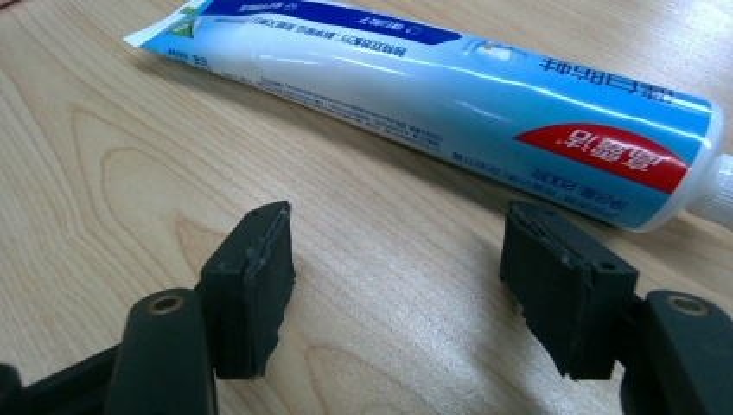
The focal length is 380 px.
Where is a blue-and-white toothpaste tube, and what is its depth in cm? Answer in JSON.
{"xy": [588, 137], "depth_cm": 9.2}
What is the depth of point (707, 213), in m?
0.10
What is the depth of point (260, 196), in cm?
12.2
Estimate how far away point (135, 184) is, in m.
0.12
